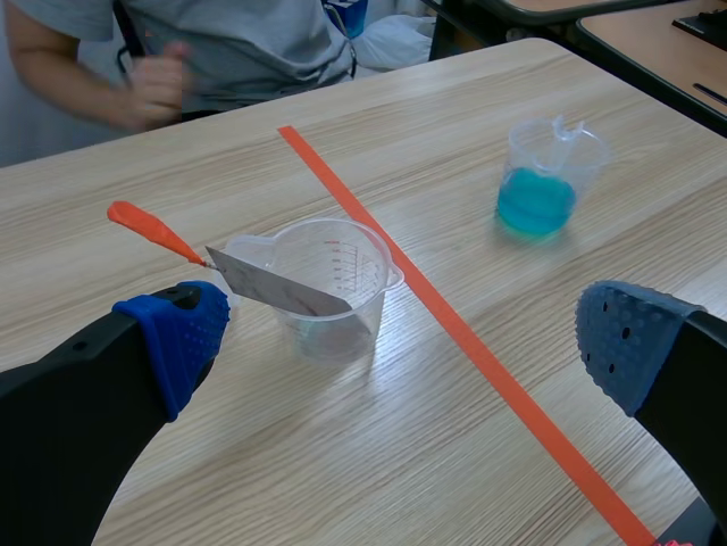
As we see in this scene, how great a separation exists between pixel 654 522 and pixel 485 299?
20.4 centimetres

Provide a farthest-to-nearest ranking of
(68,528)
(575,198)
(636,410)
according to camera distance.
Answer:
(575,198)
(636,410)
(68,528)

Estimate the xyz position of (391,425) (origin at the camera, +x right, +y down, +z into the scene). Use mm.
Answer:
(18, 107, 332)

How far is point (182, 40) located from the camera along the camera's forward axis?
721 millimetres

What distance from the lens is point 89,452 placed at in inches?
2.87

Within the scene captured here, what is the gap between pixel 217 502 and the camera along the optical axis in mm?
292

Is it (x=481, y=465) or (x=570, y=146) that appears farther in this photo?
(x=570, y=146)

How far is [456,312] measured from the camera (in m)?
0.40

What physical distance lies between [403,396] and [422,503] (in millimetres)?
77

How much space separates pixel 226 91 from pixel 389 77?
1.048 ft

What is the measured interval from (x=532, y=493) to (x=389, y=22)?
2.39 metres

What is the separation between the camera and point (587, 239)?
470 millimetres

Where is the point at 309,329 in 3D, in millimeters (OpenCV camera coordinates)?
(-38, 32, 300)

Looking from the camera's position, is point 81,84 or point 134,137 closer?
point 134,137

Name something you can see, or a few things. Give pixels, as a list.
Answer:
- strip beaker (332, 286)

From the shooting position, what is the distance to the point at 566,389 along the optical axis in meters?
0.36

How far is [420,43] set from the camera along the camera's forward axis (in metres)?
2.11

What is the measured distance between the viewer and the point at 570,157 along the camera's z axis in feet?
1.51
